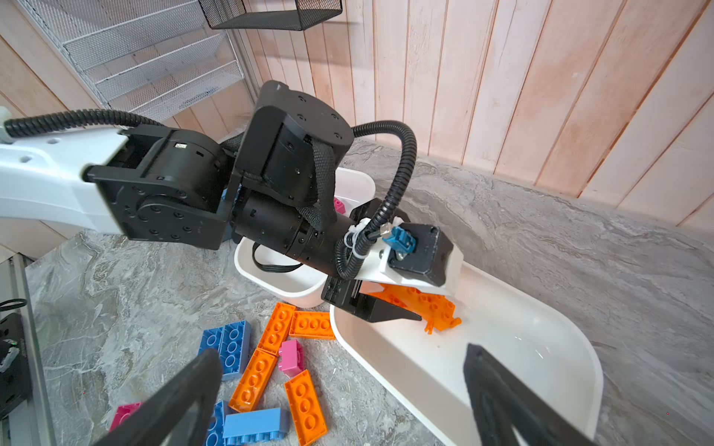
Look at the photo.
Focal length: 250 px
For the TCP to aim directly at the orange lego seen at x=311, y=426, the required in-plane correction is 0.030 m left and 0.233 m down.
Right now, the orange brick seen at x=256, y=375 is 0.284 m from the gripper tips.
In the gripper's forward direction, the gap from the tips to the pink lego seen at x=291, y=366 measures 0.133 m.
To bring the jaws onto the pink lego seen at x=291, y=366 vertically in the wrist view, the gripper should travel 0.198 m down.
I need to move sideways to line up with the pink lego seen at x=291, y=366, and the move is 0.056 m left.
Only counting the approach direction, the orange lego seen at x=311, y=426 is forward of the fingertip plane by 0.089 m.
